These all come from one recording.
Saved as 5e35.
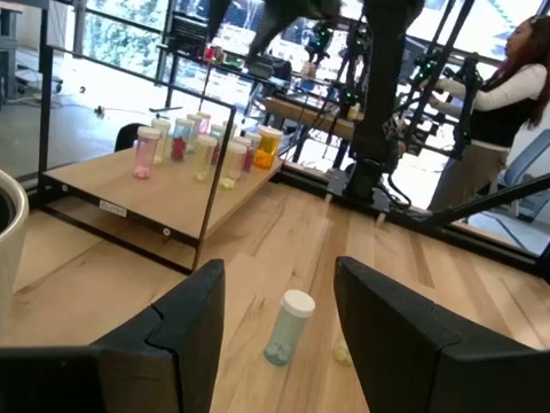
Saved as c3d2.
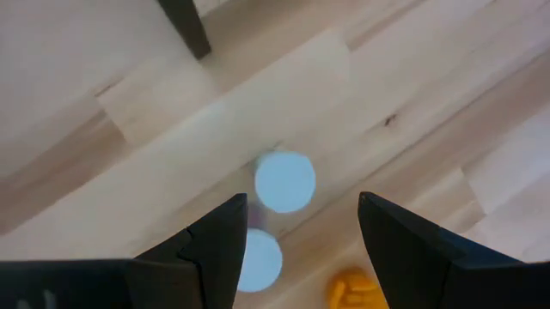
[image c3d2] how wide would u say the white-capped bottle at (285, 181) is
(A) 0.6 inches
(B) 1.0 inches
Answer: B
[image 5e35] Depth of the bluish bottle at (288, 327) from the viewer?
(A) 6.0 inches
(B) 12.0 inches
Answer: B
